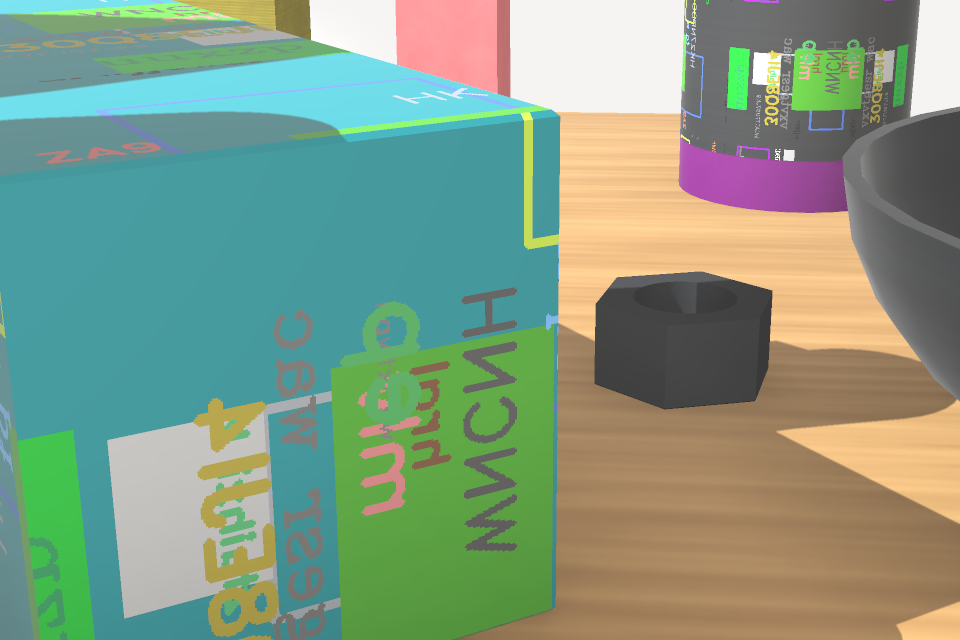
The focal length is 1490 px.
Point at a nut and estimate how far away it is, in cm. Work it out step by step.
Position in the image: (682, 343)
Opposite edges: (595, 338), (769, 341)
Size in pixels = sqrt((769 - 595)^2 + (341 - 338)^2) = 174 px
True size ≈ 3.4 cm
Distance from the camera = focal length * true size / size in pixels = 1490 * 3.4 / 174 = 29.1 cm
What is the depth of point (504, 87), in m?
2.302
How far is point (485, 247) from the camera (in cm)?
18.9
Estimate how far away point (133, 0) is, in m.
0.308
